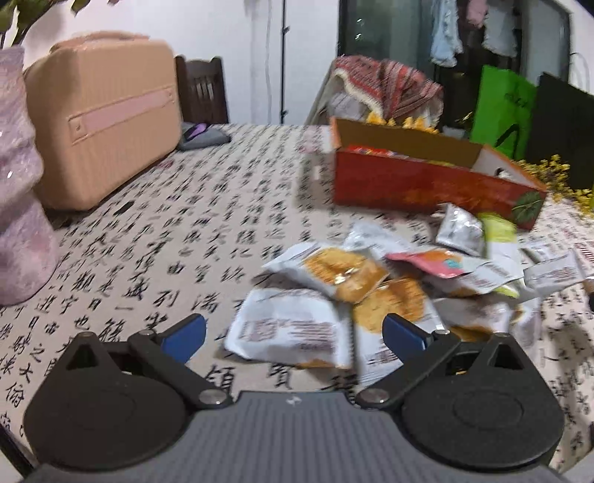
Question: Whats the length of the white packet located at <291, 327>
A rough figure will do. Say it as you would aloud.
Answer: three inches

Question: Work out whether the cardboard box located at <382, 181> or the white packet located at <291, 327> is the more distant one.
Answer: the cardboard box

